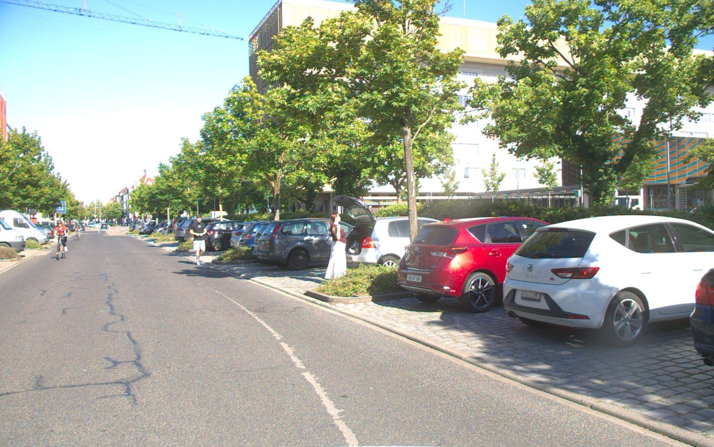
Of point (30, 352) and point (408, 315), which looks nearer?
point (30, 352)

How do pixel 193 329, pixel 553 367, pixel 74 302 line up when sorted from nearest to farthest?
pixel 553 367 < pixel 193 329 < pixel 74 302

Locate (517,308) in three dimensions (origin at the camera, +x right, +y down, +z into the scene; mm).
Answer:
(2062, 1037, 7834)

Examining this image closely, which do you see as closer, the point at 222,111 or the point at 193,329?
the point at 193,329

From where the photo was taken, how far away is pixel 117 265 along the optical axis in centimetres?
2372

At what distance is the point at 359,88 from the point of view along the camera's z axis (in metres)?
12.8

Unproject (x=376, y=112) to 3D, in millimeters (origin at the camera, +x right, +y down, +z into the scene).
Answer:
(421, -2260, 13032)

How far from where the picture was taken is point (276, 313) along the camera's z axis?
10.7 meters

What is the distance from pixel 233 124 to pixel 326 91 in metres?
11.8

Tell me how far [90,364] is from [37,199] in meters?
45.1

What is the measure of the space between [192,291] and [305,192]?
31.2 meters

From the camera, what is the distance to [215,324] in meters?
9.59

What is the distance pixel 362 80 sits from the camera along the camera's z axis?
13.2 metres

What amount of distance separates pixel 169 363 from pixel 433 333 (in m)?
3.54

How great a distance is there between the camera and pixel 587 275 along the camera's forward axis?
707 centimetres

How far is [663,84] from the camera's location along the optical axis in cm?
1955

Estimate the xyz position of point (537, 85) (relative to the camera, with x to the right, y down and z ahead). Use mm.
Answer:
(6278, -4567, 21142)

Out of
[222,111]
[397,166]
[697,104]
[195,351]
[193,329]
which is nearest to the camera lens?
[195,351]

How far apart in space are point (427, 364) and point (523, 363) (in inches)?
41.8

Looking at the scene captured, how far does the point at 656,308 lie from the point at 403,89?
21.2ft

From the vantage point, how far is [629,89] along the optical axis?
20538 mm

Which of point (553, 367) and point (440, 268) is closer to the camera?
point (553, 367)

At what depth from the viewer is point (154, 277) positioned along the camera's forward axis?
18454mm
